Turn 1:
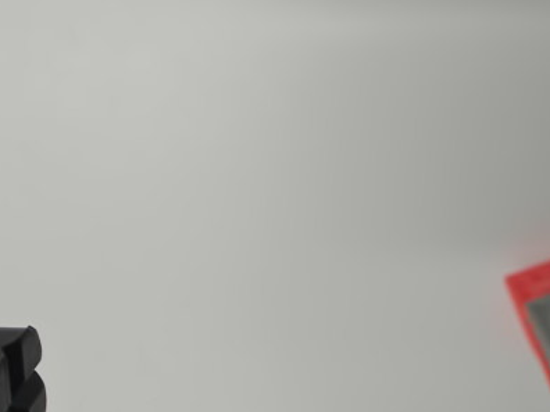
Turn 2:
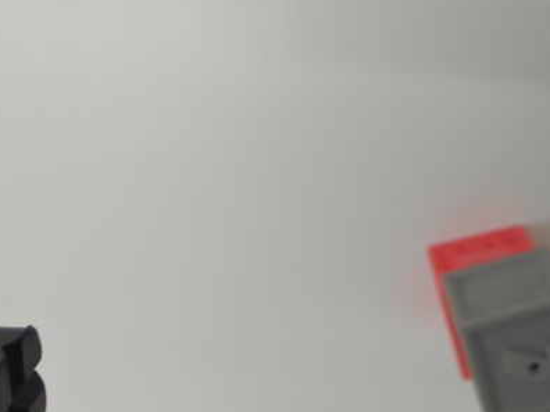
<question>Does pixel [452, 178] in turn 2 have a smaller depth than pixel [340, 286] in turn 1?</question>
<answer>yes</answer>
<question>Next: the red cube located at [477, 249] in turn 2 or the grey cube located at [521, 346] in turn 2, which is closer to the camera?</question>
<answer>grey cube</answer>
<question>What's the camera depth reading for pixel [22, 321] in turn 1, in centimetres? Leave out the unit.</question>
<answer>49.1</answer>
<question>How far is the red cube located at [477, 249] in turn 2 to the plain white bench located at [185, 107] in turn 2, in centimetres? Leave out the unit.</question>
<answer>17.4</answer>
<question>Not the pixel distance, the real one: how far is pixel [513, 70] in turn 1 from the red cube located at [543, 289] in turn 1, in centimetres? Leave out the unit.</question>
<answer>13.2</answer>
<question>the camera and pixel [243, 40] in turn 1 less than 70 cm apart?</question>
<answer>yes</answer>
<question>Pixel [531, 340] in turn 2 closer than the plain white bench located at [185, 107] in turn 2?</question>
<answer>yes</answer>
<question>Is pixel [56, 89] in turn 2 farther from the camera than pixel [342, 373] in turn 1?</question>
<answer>no</answer>
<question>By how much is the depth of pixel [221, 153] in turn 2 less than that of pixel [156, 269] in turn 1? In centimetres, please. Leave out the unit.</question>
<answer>8.3</answer>
